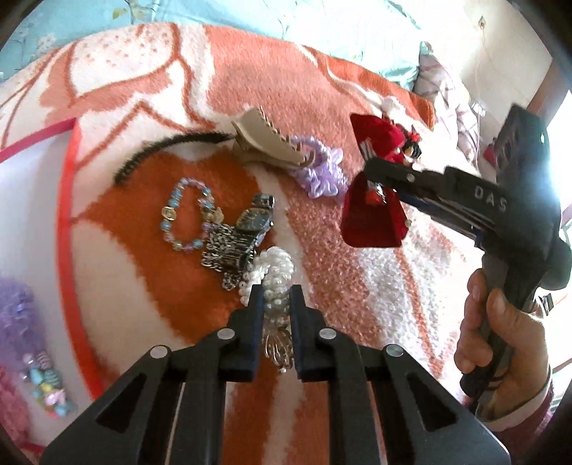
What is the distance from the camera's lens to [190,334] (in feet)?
0.417

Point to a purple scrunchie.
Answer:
(18, 311)

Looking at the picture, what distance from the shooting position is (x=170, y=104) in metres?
0.217

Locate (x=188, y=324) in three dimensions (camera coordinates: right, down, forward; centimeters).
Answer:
(-5.8, 6.0, 13.0)

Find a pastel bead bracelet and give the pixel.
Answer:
(186, 218)

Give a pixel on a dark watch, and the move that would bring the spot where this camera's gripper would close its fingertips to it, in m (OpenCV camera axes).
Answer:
[256, 220], offset (-0.016, -0.046, 0.048)

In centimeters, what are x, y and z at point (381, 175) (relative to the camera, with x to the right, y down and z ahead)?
(7.3, -4.1, 13.7)

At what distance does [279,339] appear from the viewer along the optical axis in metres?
0.112

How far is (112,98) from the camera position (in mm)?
179

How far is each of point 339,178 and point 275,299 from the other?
0.144 metres

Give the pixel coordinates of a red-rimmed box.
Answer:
(65, 215)

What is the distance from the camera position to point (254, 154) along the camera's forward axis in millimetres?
208

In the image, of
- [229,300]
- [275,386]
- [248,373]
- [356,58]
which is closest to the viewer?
[248,373]

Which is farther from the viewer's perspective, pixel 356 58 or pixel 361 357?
pixel 356 58

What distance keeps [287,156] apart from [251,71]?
21.9 centimetres

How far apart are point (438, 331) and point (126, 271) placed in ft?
0.865

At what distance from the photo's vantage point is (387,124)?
160 mm

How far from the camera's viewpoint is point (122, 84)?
0.191 m

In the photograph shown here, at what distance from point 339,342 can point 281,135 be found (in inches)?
7.66

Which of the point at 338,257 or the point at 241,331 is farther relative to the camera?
the point at 338,257

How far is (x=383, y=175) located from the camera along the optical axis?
136 mm

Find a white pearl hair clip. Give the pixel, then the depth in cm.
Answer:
[277,272], 12.7 cm
